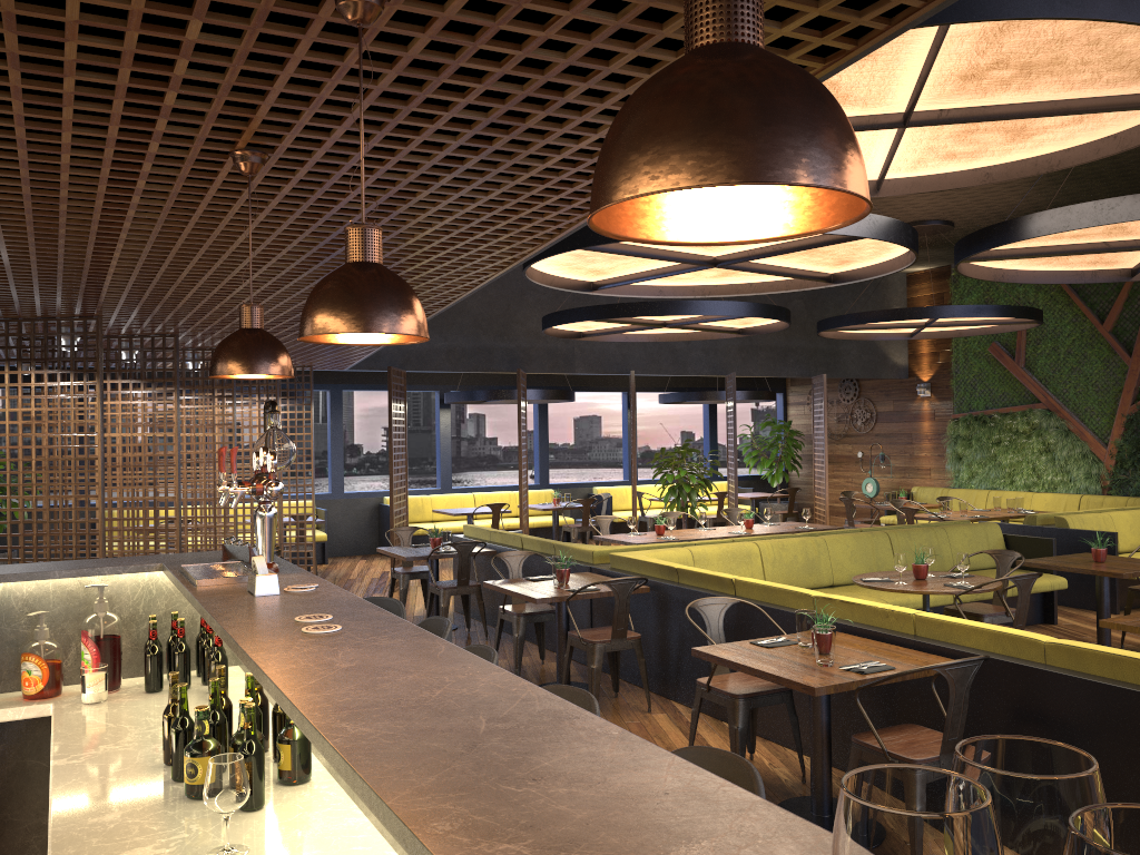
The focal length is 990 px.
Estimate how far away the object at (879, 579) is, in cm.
706.2
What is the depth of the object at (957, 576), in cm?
719.4
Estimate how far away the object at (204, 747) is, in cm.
250.3
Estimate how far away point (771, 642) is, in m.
5.024
